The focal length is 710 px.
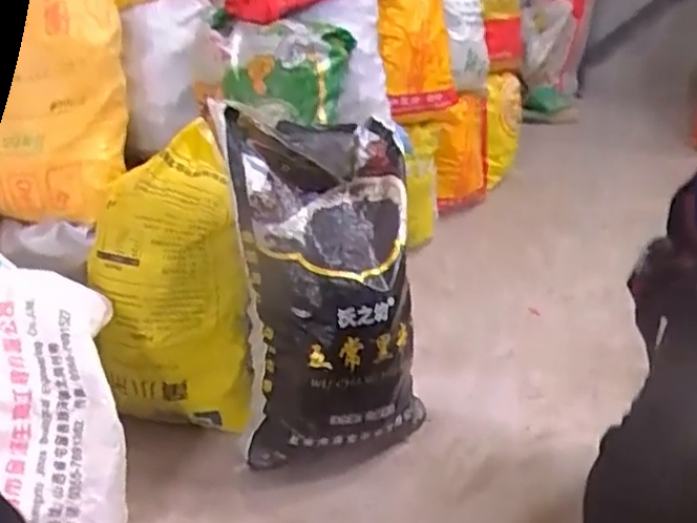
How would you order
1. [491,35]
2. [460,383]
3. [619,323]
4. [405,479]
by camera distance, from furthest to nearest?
[491,35]
[619,323]
[460,383]
[405,479]

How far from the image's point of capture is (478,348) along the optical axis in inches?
67.06

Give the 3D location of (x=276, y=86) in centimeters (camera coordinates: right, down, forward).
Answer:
(-13.1, -31.9, 128.7)

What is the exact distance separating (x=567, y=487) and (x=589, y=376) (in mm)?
317

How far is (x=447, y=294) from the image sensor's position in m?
1.901

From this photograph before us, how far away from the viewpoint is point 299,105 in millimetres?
1289

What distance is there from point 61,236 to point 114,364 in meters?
0.276

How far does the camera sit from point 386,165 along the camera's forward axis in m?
1.231

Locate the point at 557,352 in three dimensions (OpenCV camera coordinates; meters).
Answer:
(0.468, 0.203, 1.579)

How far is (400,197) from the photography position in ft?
4.109

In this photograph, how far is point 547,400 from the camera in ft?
4.632

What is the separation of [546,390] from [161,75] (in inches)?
39.16

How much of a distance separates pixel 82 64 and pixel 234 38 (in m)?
0.271

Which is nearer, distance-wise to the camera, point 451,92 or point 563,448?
point 563,448

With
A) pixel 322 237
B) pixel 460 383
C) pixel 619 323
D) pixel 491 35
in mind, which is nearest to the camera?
pixel 322 237

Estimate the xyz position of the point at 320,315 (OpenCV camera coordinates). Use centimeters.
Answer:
(-4.4, 8.6, 112.8)

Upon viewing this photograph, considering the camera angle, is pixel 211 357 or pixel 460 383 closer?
pixel 211 357

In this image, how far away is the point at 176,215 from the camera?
1.172m

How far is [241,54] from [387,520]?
858mm

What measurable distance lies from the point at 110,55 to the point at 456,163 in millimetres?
1078

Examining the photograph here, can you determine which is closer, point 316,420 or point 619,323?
point 316,420

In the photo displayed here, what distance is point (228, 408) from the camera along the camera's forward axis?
4.242ft

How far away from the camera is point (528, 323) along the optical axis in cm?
170.6
